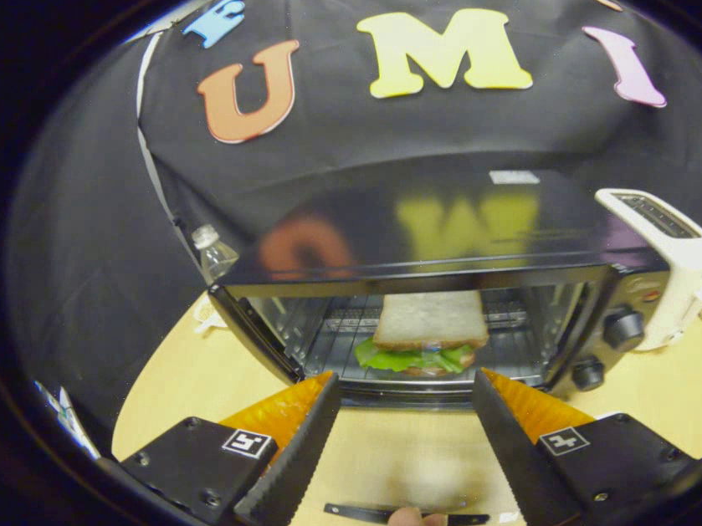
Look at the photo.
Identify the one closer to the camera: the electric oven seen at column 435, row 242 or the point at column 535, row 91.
electric oven seen at column 435, row 242
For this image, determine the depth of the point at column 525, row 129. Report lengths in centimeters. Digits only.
41.0
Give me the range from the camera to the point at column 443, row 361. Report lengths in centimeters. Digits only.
23.7
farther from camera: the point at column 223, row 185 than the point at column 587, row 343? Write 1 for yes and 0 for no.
1
